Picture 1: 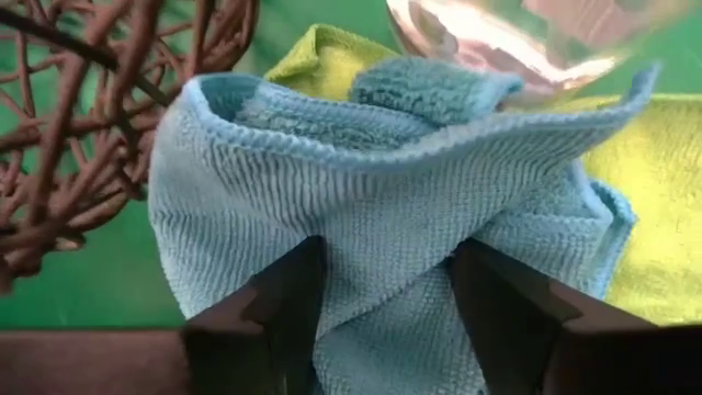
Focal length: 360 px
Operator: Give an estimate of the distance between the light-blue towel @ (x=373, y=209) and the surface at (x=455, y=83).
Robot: 1.5 in
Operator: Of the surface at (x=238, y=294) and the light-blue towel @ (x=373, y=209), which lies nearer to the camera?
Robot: the surface at (x=238, y=294)
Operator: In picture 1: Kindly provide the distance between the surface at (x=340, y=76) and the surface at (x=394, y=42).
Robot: 1.0 in
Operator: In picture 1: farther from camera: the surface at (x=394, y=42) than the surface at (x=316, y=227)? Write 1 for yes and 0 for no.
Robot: 1
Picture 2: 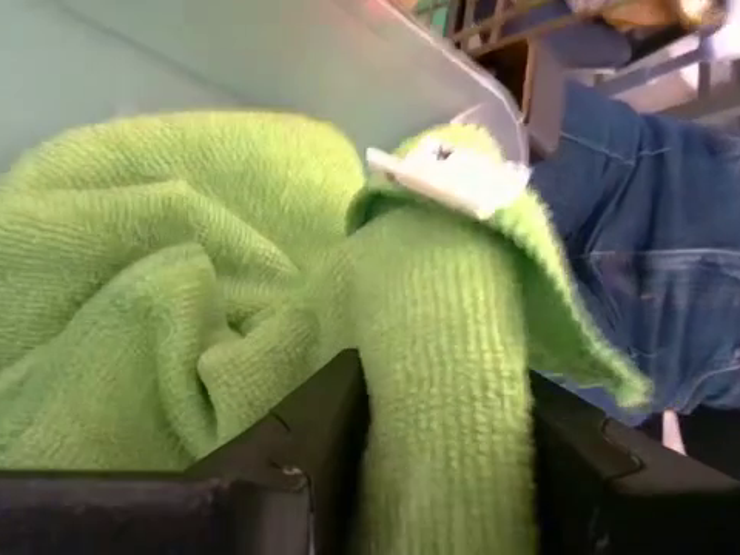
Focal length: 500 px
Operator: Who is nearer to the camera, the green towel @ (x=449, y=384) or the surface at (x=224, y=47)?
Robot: the green towel @ (x=449, y=384)
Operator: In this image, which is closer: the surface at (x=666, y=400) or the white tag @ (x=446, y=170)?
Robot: the white tag @ (x=446, y=170)
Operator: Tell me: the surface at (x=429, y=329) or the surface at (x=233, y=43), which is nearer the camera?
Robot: the surface at (x=429, y=329)
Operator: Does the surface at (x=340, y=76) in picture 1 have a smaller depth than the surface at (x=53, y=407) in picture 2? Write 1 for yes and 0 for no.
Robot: 0
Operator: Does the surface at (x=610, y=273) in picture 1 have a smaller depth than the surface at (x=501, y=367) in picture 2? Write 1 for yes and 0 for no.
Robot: 0
